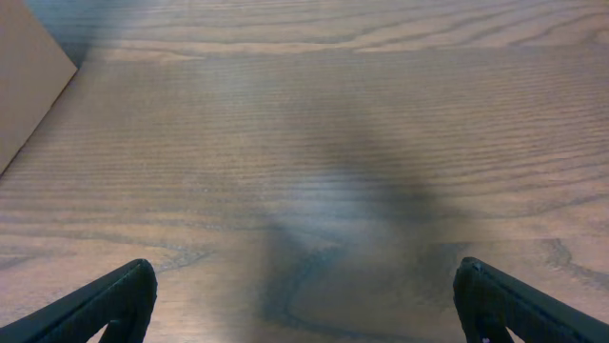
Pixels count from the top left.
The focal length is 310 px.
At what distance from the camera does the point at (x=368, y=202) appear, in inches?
It's roughly 8.1 inches from the lens.

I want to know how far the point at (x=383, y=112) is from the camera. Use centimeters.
Around 24.5 centimeters.

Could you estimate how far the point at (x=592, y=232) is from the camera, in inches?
7.5 inches.

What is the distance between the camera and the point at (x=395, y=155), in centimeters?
Somewhere near 22.4 centimeters.

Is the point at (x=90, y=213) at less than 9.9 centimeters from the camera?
no

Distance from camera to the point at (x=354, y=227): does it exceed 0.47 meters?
no

